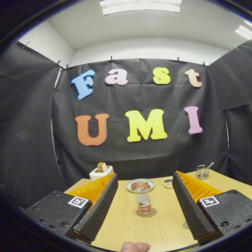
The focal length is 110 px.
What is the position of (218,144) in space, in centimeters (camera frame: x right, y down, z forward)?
(92.0, 20.4, 86.6)

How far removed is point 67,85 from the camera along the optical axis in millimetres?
1051

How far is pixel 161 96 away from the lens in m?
0.982

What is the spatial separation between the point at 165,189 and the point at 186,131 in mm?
609

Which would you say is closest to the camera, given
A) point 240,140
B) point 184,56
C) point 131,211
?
point 131,211

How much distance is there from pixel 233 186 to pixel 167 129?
2.452 feet

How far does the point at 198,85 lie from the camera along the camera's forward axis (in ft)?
3.198

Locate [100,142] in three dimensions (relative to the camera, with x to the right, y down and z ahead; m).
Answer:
(-0.221, 0.151, 0.949)

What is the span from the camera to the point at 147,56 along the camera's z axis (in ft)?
3.575

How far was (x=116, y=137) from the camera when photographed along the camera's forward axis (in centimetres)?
94.8

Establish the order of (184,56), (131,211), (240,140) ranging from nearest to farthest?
(131,211) → (240,140) → (184,56)

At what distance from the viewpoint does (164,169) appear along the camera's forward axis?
0.876 m

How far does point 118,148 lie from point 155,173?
395mm

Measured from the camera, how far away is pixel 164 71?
1018 mm

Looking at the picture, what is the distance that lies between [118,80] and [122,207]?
113.2 centimetres

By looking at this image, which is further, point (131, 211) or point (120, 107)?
point (120, 107)

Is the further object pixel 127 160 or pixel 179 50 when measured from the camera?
pixel 179 50

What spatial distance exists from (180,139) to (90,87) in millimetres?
1010

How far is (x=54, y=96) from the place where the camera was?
95.5cm

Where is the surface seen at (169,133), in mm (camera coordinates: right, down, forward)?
(370, 73, 927)

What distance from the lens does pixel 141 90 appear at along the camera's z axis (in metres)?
0.999

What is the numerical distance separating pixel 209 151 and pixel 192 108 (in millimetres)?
516

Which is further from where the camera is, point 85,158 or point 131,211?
point 85,158
